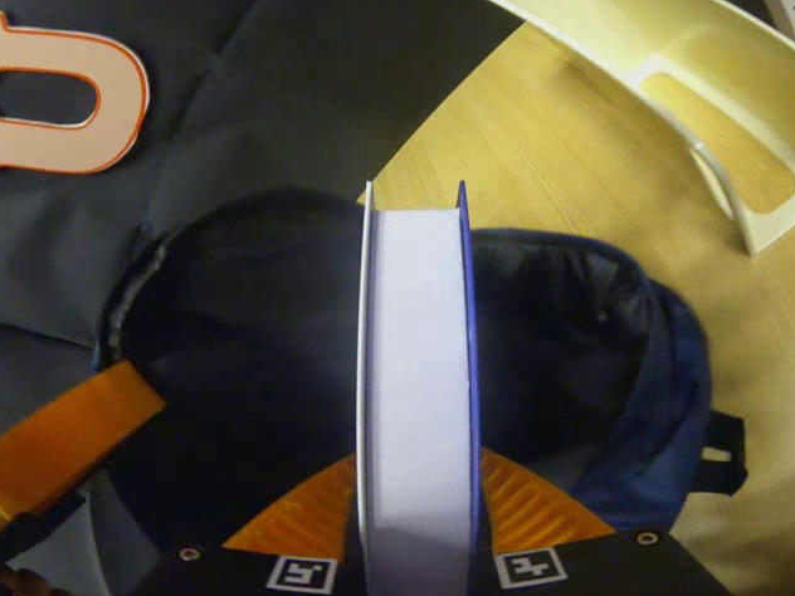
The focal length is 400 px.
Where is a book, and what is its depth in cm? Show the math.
Location: (416, 291)
Opposite edges: (356, 413), (477, 413)
Apparent span = 477 - 356 = 121 px
Actual span ≈ 3.6 cm
Distance = focal length × actual span / apparent span = 400 × 3.6 / 121 = 11.9 cm
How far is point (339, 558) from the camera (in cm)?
7.2
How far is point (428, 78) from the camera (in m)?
0.493
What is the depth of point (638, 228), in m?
0.281
